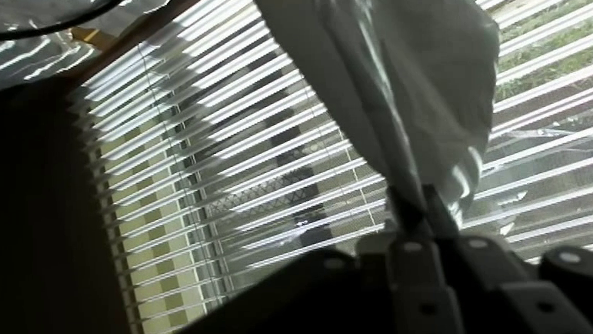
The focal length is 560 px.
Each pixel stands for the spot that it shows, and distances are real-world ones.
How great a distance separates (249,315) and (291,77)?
50.7 centimetres

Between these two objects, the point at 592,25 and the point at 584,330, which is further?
the point at 592,25

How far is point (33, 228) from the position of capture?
2.820 feet

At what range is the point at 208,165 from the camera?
66.7 cm

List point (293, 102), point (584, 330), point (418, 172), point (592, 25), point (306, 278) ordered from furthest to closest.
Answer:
point (293, 102) → point (592, 25) → point (418, 172) → point (306, 278) → point (584, 330)

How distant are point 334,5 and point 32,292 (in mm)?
868

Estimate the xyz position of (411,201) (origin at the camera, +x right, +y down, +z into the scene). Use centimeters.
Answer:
(3.0, 0.9, 14.5)

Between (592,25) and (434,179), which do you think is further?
(592,25)

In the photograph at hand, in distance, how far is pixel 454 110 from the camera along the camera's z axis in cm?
15.8

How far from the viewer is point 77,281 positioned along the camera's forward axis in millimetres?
816

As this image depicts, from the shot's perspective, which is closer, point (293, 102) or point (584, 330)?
point (584, 330)

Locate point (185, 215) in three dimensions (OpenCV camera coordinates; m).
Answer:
(-0.134, 0.059, 0.694)

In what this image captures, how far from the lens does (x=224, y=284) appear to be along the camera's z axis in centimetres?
67.2

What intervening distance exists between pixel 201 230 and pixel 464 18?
0.556 metres

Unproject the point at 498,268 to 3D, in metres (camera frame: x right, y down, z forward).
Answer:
(0.042, 0.021, 0.115)

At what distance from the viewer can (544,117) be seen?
0.456 metres

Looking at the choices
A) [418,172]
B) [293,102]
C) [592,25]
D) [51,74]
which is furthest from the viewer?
[51,74]

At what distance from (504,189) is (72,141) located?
0.581m

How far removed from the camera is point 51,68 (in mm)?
692

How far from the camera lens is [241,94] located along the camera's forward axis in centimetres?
63.0

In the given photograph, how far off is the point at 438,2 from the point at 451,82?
0.083 ft

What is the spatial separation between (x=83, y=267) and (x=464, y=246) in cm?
76.9

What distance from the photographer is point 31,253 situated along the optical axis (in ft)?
2.848
